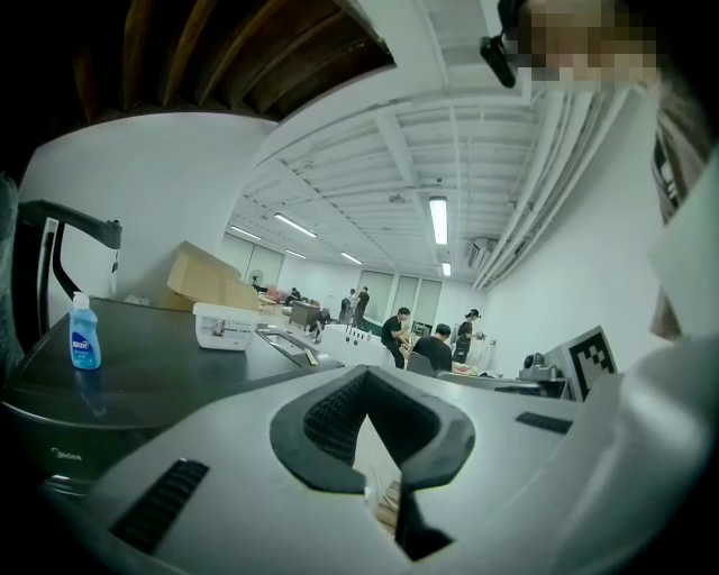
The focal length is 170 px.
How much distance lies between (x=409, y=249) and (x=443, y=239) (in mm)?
1863

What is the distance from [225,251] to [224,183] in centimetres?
461.1

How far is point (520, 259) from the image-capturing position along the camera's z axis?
83.26 inches

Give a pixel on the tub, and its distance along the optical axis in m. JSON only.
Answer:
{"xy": [224, 325], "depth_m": 0.325}

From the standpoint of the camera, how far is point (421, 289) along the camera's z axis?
471.7cm

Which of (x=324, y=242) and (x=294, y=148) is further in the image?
(x=324, y=242)

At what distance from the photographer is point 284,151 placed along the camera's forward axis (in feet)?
4.806

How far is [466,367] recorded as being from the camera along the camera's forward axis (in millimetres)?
2271

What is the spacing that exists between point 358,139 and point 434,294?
163.49 inches

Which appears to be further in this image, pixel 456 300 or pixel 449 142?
pixel 456 300

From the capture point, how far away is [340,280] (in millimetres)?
5128

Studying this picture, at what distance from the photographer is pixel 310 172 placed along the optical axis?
7.110ft

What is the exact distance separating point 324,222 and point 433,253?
103.75 inches

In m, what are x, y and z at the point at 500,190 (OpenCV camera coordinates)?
(1.580, -1.099, 1.483)

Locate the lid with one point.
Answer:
[147, 361]

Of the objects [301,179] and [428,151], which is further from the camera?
[301,179]

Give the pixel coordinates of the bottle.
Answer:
(82, 334)

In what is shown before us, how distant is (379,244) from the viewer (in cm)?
452.8

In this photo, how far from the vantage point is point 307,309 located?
4.627 metres

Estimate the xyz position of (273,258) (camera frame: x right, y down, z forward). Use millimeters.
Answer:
(-3150, -937, 5511)
